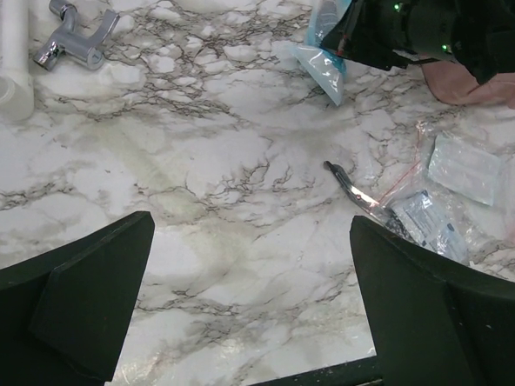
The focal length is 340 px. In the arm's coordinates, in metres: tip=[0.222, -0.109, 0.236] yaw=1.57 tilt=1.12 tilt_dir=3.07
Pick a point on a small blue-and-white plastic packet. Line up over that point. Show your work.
Small blue-and-white plastic packet: at (324, 66)
Where the gripper would land: (228, 249)
Offset right in the picture ≈ 0.105 m
Offset up in the picture ≈ 0.207 m
Picture right, in the arm's axes = (cos(yaw), sin(yaw)) = (cos(1.57), sin(1.57)) = (0.001, 1.000)
Picture up, in the arm's axes = (-sin(yaw), cos(yaw)) = (-1.000, 0.001)
Move = offset right × picture right + offset up × picture up = 0.105 × (0.001, 1.000) + 0.207 × (-1.000, 0.001) = (-0.207, 0.105) m
Goal = tip + move = (0.222, -0.109) + (-0.207, 0.105) = (0.015, -0.004) m
Length of the move = √((-0.207)² + 0.105²) = 0.232 m
Lined up to begin with (within 0.02 m)? 0.232 ≥ 0.02, so no
